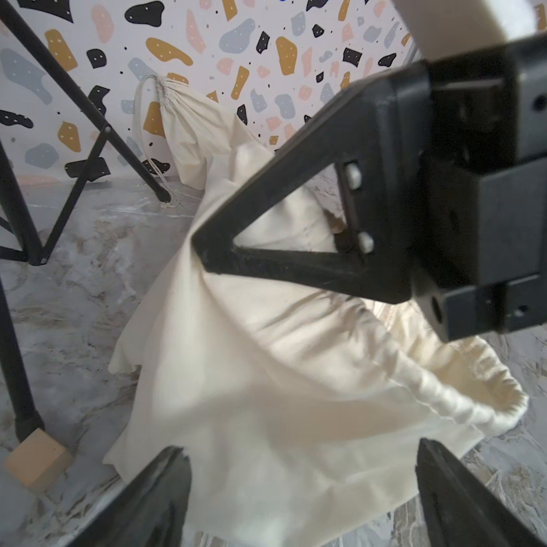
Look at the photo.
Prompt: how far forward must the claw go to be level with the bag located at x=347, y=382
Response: about 29mm

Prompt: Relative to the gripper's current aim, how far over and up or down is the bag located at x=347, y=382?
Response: right: 17mm, up: 1mm

